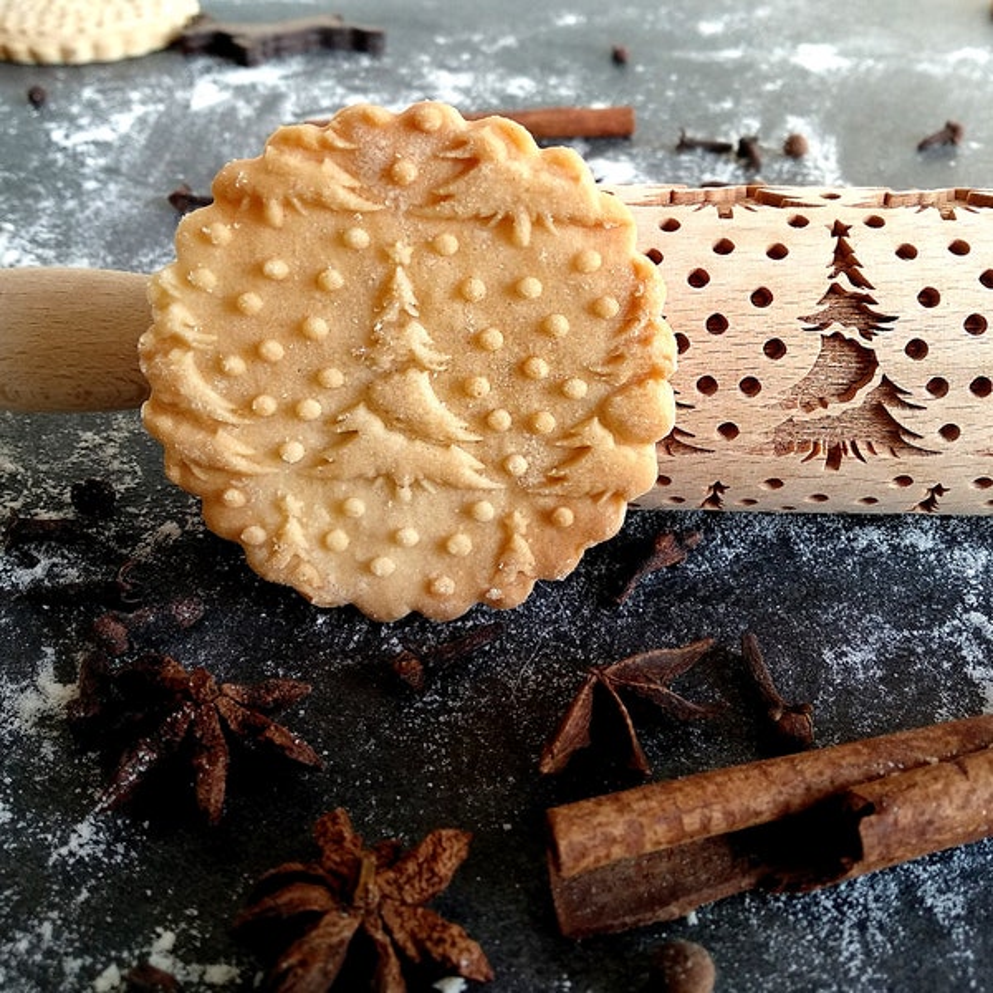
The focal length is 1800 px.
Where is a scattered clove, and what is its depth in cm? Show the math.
Location: (775, 705)
Edge pixels: (742, 636), (805, 750)
Span in the image = √((805 - 742)² + (750 - 636)²) = 130 px
Real span ≈ 1.7 cm
Distance from the camera = focal length · real span / span in the image = 1800 · 1.7 / 130 = 23.5 cm
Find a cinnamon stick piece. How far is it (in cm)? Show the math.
Location: (570, 121)
Edge pixels: (465, 118), (633, 123)
Span in the image = √((633 - 465)² + (123 - 118)²) = 168 px
Real span ≈ 3.3 cm
Distance from the camera = focal length · real span / span in the image = 1800 · 3.3 / 168 = 35.4 cm
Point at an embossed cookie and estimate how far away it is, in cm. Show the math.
Location: (409, 361)
Edge pixels: (156, 302), (667, 421)
Span in the image = √((667 - 156)² + (421 - 302)²) = 525 px
Real span ≈ 6.7 cm
Distance from the camera = focal length · real span / span in the image = 1800 · 6.7 / 525 = 23.0 cm
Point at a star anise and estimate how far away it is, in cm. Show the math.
Location: (181, 722)
Edge pixels: (71, 712), (316, 755)
Span in the image = √((316 - 71)² + (755 - 712)²) = 249 px
Real span ≈ 3.2 cm
Distance from the camera = focal length · real span / span in the image = 1800 · 3.2 / 249 = 23.1 cm
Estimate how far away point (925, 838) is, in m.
0.216
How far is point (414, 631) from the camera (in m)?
0.248
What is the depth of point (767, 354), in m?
0.242
